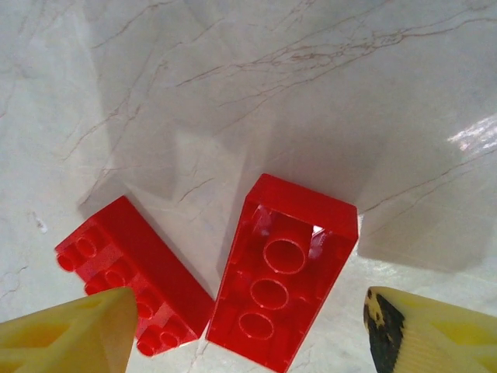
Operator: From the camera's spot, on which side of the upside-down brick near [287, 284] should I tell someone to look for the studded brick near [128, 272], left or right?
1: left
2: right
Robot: 1
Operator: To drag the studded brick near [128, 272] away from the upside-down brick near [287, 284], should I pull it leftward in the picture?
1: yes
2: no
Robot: 1
